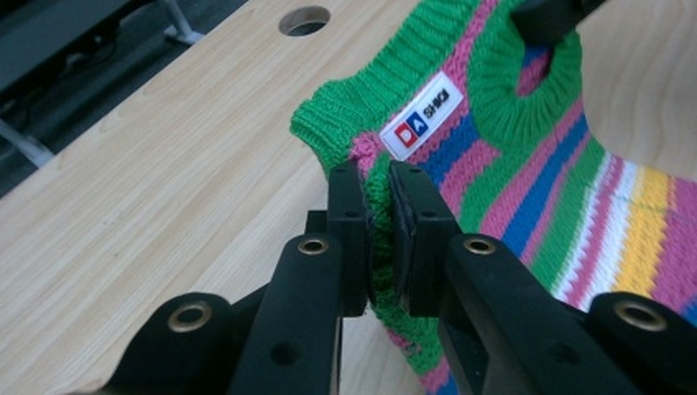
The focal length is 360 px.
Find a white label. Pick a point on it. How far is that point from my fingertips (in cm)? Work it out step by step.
Where the fingertips would meet: at (380, 204), depth ~ 11.2 cm
White label: at (421, 117), depth ~ 13.2 cm
Ahead = object depth - fingertip depth = 13.2 - 11.2 = 2.0 cm
Right of the fingertips ~ 1.7 cm
Down from the fingertips ~ -3.2 cm
Total distance = sqrt(ahead**2 + right**2 + down**2) = sqrt(2.0**2 + 1.7**2 + (-3.2)**2) = 4.1 cm
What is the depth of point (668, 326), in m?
0.06
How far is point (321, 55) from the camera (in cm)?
30.3
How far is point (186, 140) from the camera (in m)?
0.27
